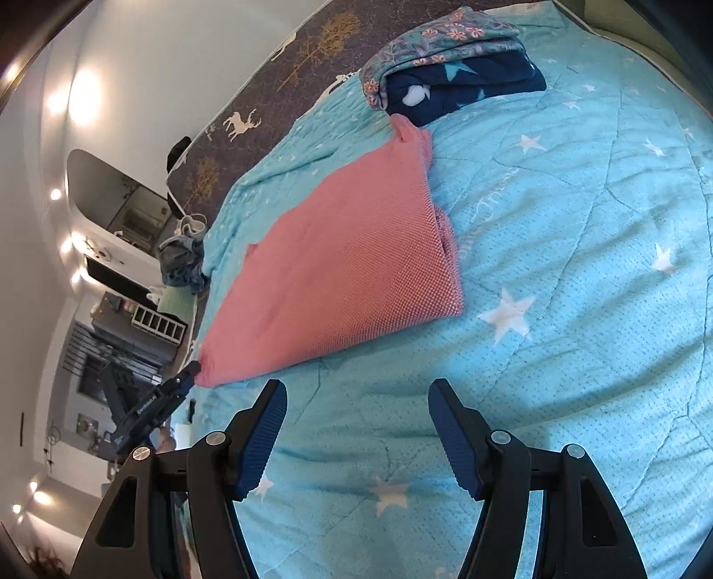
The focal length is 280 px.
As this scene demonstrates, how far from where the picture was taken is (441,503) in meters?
0.099

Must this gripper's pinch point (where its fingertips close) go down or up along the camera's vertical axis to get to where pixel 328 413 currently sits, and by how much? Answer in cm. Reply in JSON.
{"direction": "down", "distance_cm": 3.0}

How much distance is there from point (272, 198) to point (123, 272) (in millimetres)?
3300

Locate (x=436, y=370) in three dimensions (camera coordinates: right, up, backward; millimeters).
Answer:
(39, -29, -134)

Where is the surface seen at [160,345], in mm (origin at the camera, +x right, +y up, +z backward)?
(-3105, -514, -3483)

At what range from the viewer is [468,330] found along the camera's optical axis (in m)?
0.130

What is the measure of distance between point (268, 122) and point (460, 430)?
3.969 feet

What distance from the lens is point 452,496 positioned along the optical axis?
9.7 cm

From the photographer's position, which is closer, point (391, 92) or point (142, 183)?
point (391, 92)

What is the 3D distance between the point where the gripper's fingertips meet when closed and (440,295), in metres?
0.063

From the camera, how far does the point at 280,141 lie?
0.801 m

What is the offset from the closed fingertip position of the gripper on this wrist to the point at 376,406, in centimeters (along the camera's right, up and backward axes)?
(0.9, -1.7, -2.2)

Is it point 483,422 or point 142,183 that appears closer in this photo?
point 483,422

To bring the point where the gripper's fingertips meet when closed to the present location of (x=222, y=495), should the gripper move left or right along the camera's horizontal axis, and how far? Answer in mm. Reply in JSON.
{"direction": "left", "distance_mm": 35}

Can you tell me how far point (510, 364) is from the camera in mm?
109

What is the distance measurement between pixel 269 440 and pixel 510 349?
108 mm

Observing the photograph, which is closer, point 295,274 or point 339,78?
point 295,274

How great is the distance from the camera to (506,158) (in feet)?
0.533

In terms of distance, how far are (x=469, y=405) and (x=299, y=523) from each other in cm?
13.6

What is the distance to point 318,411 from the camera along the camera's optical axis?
18.0 cm

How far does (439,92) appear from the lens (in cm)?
22.2

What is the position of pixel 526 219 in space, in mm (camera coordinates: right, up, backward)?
(97, 55, -133)

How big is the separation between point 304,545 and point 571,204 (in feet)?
0.887

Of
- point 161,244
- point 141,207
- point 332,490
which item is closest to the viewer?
point 332,490

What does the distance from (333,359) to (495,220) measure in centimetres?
14.1

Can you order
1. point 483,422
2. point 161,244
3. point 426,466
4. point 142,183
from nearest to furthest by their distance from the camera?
point 483,422 → point 426,466 → point 161,244 → point 142,183

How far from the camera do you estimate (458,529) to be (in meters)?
0.085
